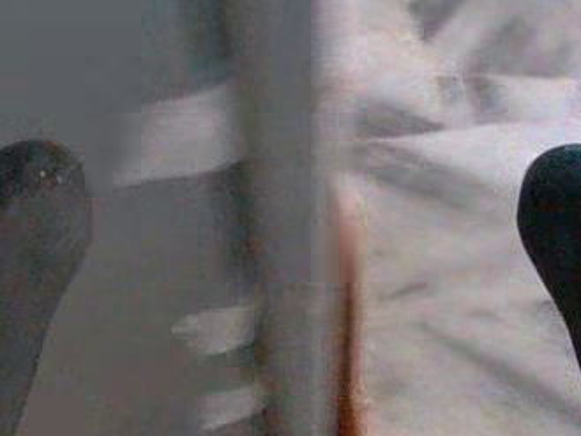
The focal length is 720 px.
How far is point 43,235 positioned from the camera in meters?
0.088

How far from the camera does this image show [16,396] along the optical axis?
85 mm

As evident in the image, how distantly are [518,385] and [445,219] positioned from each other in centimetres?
24.3

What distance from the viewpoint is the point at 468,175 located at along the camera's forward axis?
3.537ft

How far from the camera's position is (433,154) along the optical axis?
3.620 ft

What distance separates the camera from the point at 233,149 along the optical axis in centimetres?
23.3

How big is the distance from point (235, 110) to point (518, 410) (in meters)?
0.769

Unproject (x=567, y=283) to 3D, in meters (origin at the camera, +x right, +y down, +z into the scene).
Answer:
(0.035, 0.008, 0.094)

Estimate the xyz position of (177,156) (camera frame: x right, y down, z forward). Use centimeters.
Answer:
(-3.6, -2.0, 22.9)

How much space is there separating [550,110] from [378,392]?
1.830ft

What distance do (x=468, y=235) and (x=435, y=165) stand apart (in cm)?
13.1

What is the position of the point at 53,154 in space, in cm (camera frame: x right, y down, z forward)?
(-3.1, -0.8, 9.3)

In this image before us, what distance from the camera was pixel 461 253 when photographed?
3.287ft

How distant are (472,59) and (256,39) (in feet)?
3.681

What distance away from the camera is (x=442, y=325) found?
0.944 m

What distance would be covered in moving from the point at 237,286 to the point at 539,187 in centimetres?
22.0

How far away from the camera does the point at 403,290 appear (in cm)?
97.2

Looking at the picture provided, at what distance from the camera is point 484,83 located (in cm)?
120.2
